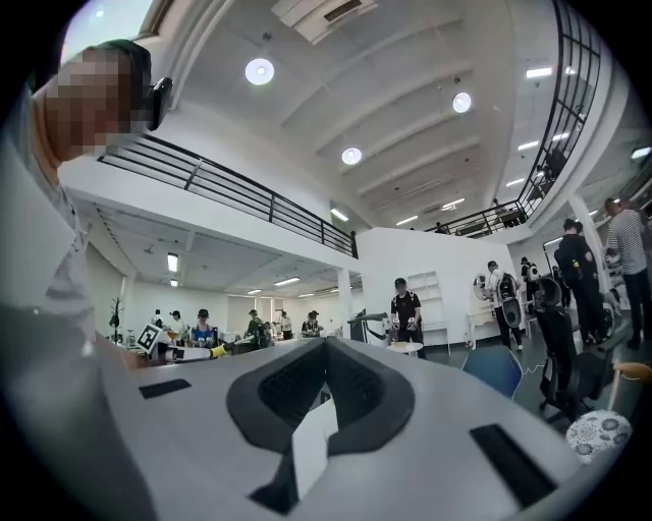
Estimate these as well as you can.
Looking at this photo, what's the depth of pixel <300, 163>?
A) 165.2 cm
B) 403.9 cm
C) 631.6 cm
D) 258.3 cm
B

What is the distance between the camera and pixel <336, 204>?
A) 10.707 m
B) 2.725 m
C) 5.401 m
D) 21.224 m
C

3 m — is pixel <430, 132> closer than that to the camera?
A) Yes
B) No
B

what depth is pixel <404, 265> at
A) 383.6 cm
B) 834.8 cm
A

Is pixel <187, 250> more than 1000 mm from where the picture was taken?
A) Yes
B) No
A

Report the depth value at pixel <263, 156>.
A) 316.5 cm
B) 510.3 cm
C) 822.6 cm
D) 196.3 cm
A

